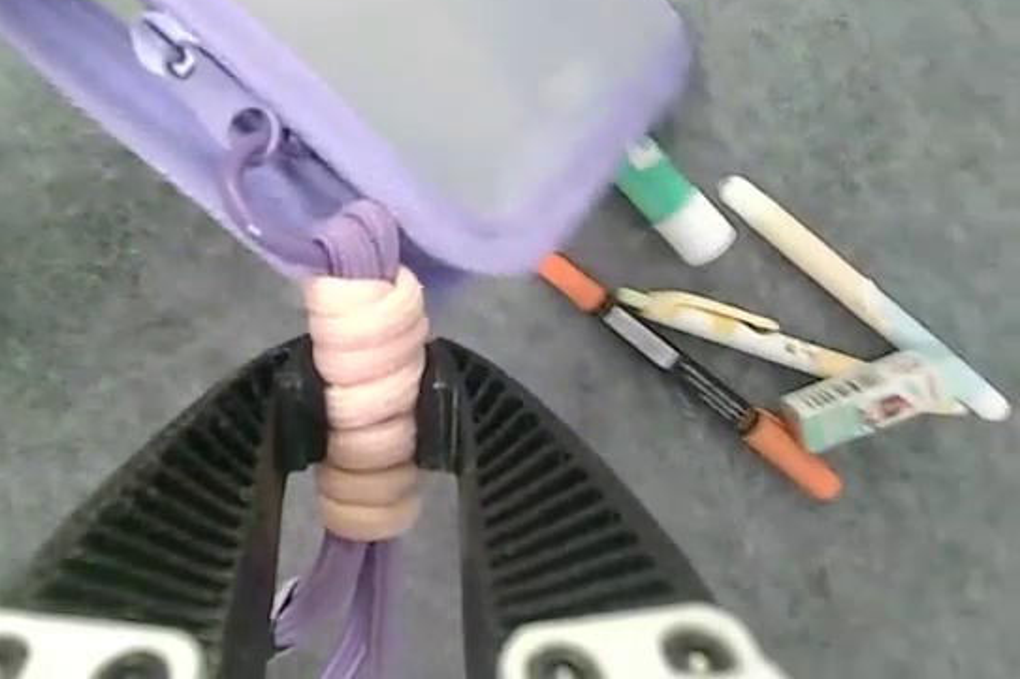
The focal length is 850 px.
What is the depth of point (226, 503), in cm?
9.5
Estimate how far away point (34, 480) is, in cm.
27.7
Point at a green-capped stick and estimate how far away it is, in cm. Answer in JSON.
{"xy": [674, 200], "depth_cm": 29.6}
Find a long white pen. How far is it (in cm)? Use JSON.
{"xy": [851, 296], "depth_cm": 31.3}
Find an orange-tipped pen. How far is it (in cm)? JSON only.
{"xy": [706, 388], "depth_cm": 30.2}
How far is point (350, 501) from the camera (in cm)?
12.3
